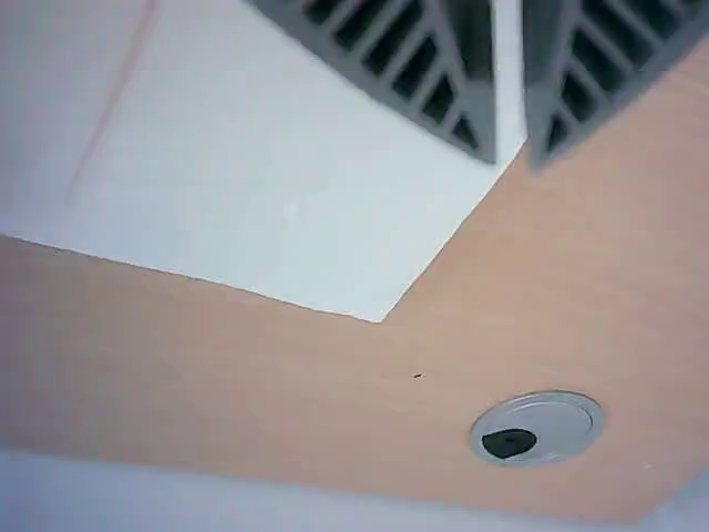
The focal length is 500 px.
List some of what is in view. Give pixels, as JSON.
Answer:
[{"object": "round cable grommet", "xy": [536, 427]}]

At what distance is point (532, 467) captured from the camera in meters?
0.32
